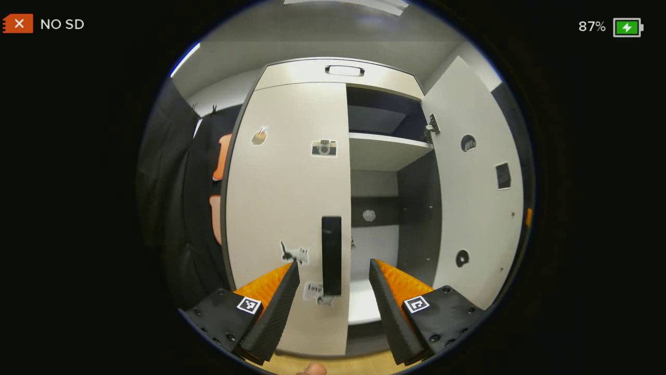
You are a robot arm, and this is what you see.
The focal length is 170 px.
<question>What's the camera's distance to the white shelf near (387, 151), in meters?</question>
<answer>0.398 meters</answer>
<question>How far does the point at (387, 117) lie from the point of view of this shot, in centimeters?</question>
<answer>47.0 centimeters</answer>
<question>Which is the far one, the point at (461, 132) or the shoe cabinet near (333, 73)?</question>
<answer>the shoe cabinet near (333, 73)</answer>
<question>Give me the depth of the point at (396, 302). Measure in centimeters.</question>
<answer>7.4 centimeters</answer>
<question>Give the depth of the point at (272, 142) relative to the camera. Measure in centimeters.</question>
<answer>30.0 centimeters</answer>
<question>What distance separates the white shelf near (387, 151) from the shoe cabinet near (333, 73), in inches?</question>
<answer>11.3 inches</answer>
